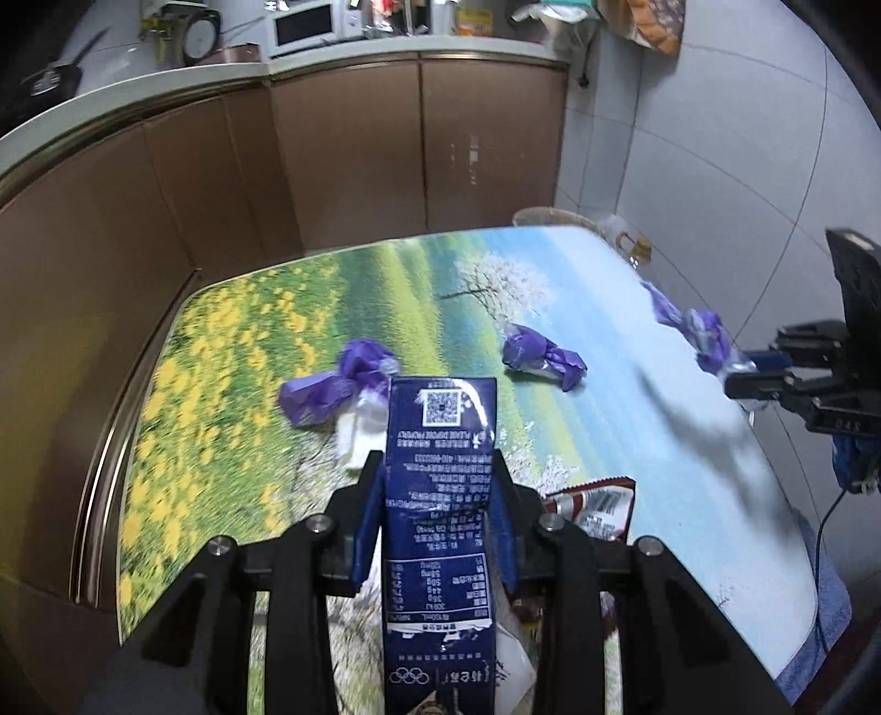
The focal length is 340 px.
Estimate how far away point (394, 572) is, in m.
0.096
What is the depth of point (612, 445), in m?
0.223
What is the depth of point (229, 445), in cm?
23.0
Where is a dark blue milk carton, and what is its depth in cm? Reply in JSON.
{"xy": [439, 634], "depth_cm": 8.3}
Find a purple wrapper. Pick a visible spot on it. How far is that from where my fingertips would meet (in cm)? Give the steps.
Where the fingertips would meet: at (435, 459), depth ≈ 13.1 cm
Purple wrapper: at (527, 351), depth ≈ 24.3 cm
Ahead = object depth - fingertip depth = 24.3 - 13.1 = 11.2 cm
Right of the fingertips ≈ 6.8 cm
Down from the fingertips ≈ -4.9 cm
Distance = sqrt(ahead^2 + right^2 + down^2) = sqrt(11.2^2 + 6.8^2 + (-4.9)^2) = 14.0 cm
